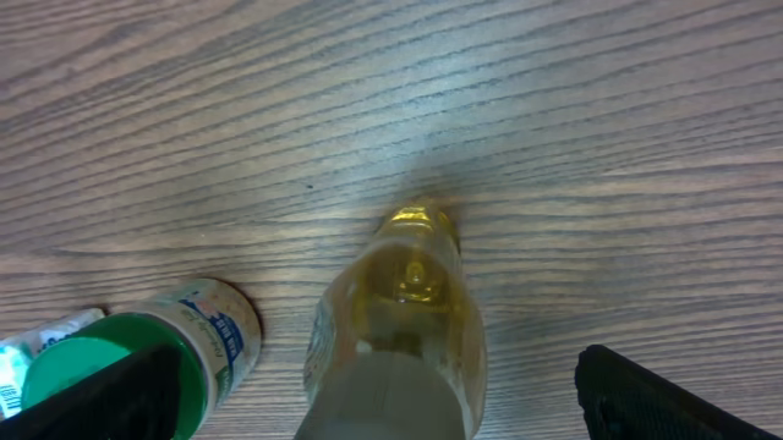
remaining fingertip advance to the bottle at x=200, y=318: 7.7 centimeters.
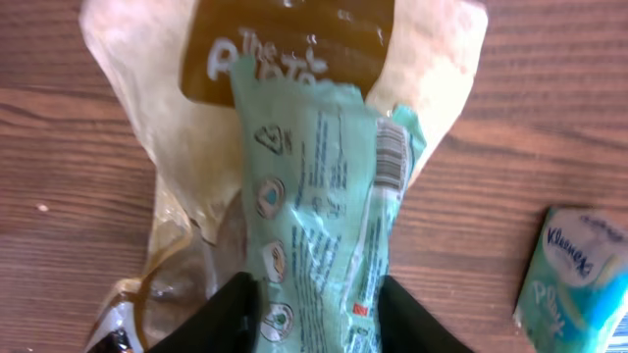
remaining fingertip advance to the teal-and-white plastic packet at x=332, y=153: 1.3 centimeters.
